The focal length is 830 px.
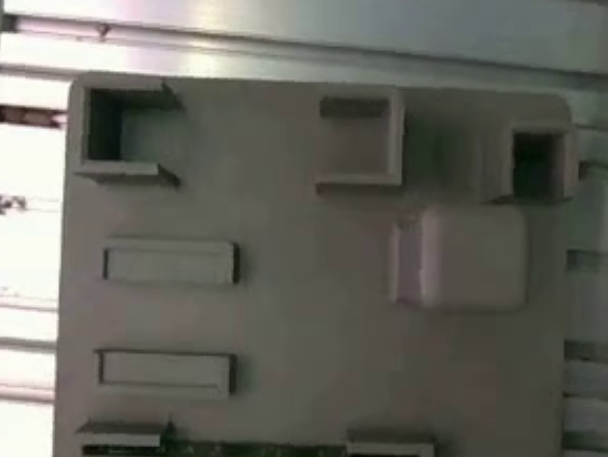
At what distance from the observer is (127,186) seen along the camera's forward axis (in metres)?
0.357

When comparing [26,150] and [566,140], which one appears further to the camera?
[26,150]

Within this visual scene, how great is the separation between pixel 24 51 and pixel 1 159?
4.8 centimetres

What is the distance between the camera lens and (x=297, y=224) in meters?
0.356

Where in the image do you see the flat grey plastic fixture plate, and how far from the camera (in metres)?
(287, 321), 0.354 metres

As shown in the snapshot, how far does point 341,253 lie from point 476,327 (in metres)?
0.066

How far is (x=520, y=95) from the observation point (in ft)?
1.181

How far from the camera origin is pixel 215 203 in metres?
0.356

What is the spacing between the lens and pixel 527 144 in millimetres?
334

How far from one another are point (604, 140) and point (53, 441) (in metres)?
0.272

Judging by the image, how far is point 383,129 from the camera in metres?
0.342

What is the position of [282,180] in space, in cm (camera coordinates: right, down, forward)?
(-0.9, -2.1, 35.6)

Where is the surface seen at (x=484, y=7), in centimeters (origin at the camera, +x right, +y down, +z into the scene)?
(8.0, -9.8, 36.7)

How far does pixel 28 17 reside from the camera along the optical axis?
1.211 ft

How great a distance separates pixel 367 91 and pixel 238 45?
0.076 metres

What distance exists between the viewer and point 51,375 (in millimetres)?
363

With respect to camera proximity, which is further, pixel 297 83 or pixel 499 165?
pixel 297 83
